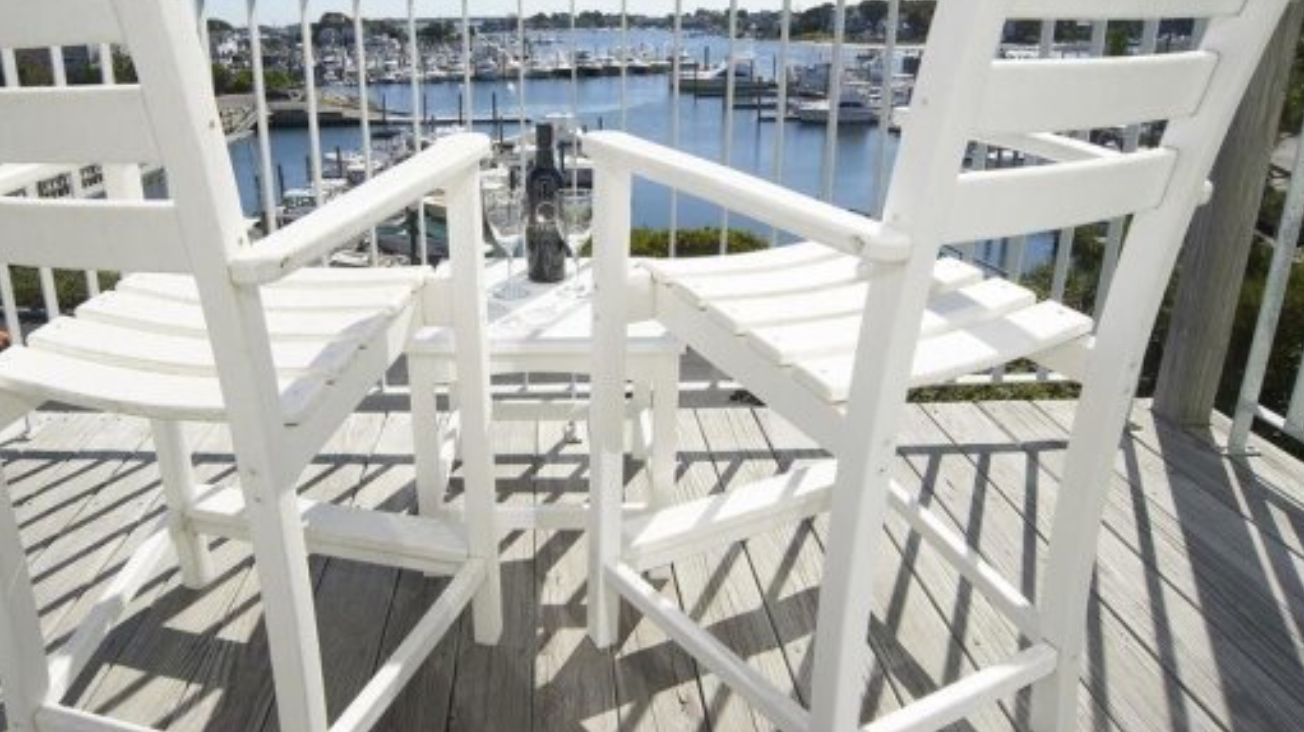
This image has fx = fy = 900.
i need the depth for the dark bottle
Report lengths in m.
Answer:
1.67 metres
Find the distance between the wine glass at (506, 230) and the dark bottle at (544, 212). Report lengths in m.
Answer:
0.08 metres
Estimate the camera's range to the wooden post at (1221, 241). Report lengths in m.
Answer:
1.88 metres
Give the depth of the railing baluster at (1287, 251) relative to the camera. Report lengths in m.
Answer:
1.80 metres
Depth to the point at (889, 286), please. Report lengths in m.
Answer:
0.94 metres
